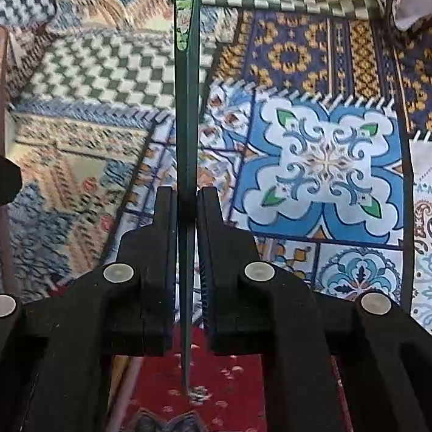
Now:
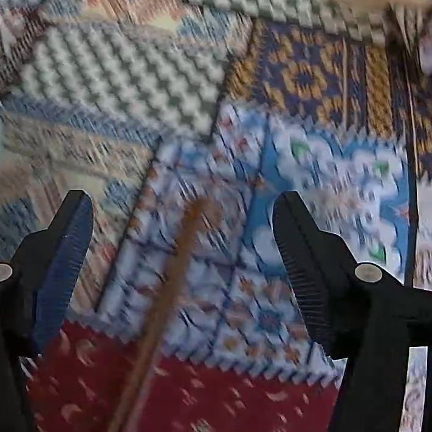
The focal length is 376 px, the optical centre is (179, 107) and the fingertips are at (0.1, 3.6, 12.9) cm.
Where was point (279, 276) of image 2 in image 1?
[271, 235]
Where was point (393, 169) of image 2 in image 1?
[382, 129]
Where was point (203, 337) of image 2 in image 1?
[197, 300]
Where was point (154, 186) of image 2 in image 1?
[149, 163]
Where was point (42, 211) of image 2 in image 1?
[49, 193]
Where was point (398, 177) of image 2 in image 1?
[389, 135]
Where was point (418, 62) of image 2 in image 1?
[393, 22]
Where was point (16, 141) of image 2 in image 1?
[26, 136]
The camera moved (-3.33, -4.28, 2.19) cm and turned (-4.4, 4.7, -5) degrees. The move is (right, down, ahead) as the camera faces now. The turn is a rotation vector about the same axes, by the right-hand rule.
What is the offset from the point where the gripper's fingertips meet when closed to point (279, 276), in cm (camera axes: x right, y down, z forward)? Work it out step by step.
Same point in image 1: (271, 235)
Lens distortion: too large to triangulate
Estimated depth ≈ 23.8 cm
Right of the camera ≈ 7.0 cm
Down from the camera ≈ 11.9 cm
From the fingertips = (right, down, depth) - fingertips = (7.0, 11.9, 23.8) - (0.1, 3.6, 12.9) = (6.9, 8.3, 10.9) cm
Between the fingers? no
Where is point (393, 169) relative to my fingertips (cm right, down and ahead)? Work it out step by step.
Same point in image 1: (382, 129)
Lens distortion: too large to triangulate
Estimated depth ≈ 27.7 cm
Right of the camera ≈ 18.1 cm
Down from the camera ≈ 5.3 cm
From the fingertips = (right, down, depth) - fingertips = (18.1, 5.3, 27.7) - (0.1, 3.6, 12.9) = (18.0, 1.7, 14.8) cm
Between the fingers? no
